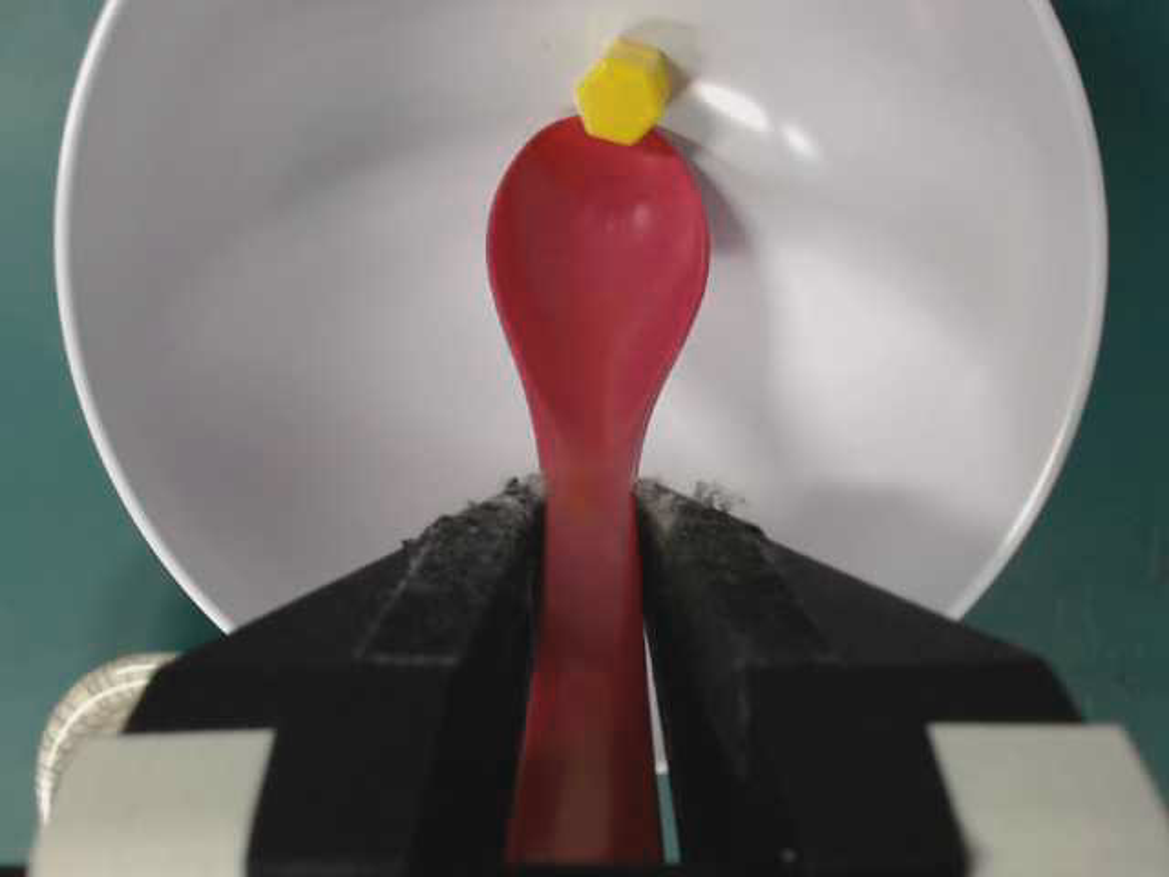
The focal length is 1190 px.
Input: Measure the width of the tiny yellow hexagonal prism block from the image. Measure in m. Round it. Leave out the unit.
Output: 0.02
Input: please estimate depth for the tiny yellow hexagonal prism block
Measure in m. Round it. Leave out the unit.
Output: 0.20
